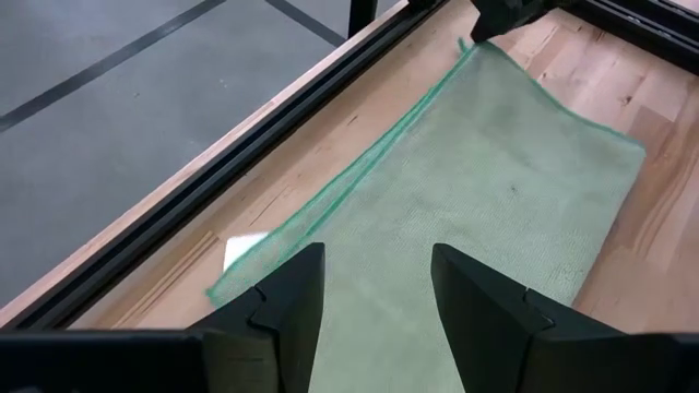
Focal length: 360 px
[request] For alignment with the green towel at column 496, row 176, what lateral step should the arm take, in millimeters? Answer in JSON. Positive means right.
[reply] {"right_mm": 116}
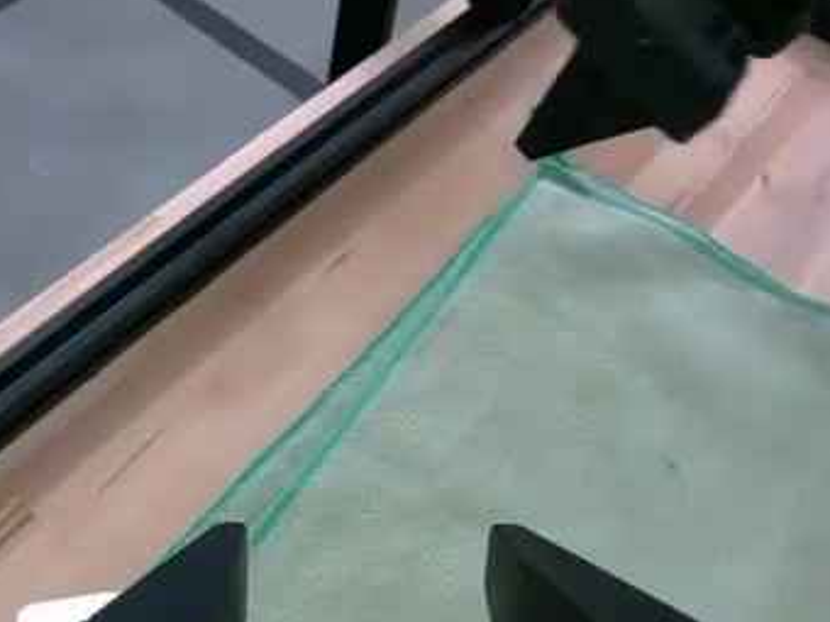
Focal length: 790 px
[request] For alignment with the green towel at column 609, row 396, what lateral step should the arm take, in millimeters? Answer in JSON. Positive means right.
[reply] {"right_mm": 107}
